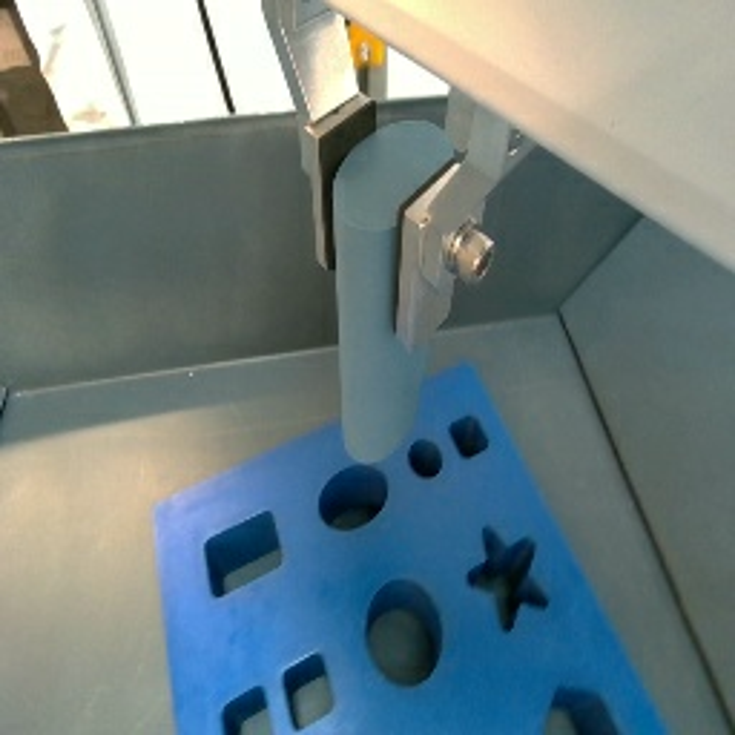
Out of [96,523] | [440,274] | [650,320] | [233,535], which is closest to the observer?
[440,274]

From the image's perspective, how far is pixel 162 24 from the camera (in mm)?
337

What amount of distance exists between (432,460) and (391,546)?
0.060 m

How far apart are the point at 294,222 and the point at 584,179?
231 millimetres

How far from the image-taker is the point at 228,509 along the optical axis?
278 millimetres

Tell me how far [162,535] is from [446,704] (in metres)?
0.177

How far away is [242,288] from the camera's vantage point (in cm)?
36.4

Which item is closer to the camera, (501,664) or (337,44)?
(337,44)

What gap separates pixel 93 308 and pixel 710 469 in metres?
0.458

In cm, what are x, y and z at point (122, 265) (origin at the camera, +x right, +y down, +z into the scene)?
(-18.1, -5.8, 33.9)

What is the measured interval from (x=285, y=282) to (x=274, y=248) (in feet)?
0.081

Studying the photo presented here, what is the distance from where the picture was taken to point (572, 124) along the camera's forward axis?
6.8cm

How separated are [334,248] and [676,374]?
30.2 centimetres

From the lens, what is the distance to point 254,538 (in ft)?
0.950

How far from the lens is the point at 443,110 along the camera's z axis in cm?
31.4

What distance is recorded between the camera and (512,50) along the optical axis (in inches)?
2.81

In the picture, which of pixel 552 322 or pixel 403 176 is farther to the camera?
pixel 552 322

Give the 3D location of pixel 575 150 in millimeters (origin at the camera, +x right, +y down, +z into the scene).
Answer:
(34, -25, 70)

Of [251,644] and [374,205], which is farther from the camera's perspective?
[251,644]

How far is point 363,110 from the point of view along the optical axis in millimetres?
131

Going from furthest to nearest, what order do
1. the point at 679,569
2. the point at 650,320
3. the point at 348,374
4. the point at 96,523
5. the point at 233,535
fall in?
1. the point at 650,320
2. the point at 96,523
3. the point at 679,569
4. the point at 233,535
5. the point at 348,374

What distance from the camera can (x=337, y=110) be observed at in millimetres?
130

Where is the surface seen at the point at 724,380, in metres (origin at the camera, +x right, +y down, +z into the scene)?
(0.249, 0.007, 0.302)
